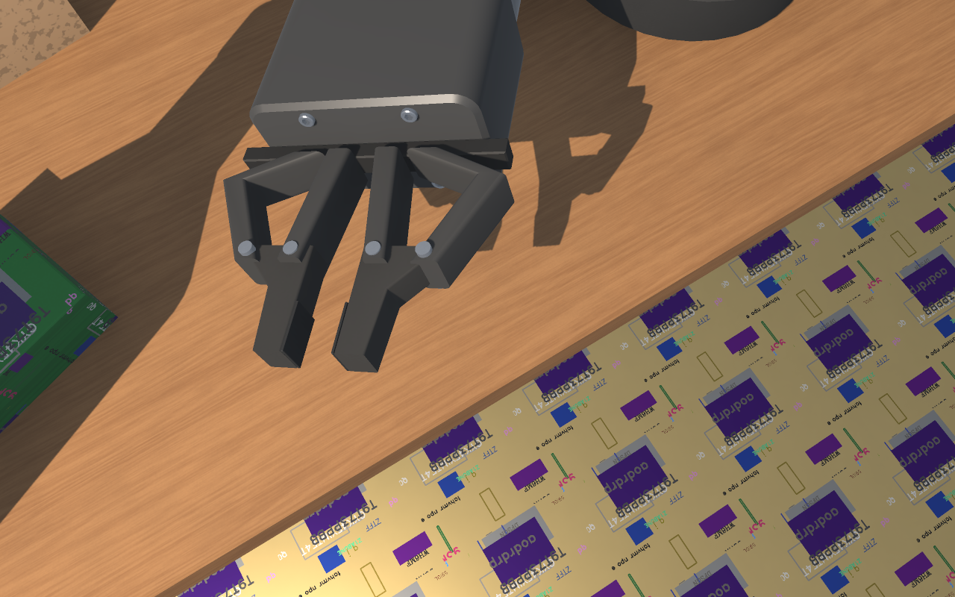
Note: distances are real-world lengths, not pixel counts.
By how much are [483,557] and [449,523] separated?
7.4 centimetres

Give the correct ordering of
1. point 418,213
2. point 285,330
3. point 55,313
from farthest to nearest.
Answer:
point 418,213 > point 55,313 > point 285,330

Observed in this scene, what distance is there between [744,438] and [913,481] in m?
0.271

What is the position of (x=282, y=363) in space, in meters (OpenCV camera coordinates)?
(-0.055, 0.018, 0.217)

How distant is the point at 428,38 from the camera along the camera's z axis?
0.235 m

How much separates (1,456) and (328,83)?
0.662ft

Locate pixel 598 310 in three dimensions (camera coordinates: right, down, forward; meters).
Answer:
(0.051, 0.005, 0.324)

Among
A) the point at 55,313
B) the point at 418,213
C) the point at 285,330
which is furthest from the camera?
the point at 418,213

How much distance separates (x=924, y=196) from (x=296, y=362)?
4.842 feet

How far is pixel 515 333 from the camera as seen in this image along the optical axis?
320mm

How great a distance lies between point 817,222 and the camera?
137.9 centimetres

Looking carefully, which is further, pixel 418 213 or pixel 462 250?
pixel 418 213

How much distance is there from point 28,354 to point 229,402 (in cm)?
7.5

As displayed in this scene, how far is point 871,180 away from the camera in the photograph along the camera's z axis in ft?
4.619

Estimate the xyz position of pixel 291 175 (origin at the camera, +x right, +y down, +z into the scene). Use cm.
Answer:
(-6.0, -3.9, 24.7)

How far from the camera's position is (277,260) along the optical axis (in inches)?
8.90

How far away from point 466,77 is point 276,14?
0.624 ft

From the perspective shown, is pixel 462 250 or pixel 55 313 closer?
pixel 462 250

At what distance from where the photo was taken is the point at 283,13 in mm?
373

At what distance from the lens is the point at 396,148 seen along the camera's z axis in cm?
23.4

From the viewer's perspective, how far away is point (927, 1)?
377 millimetres

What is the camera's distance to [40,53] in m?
0.359

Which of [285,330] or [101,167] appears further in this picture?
[101,167]
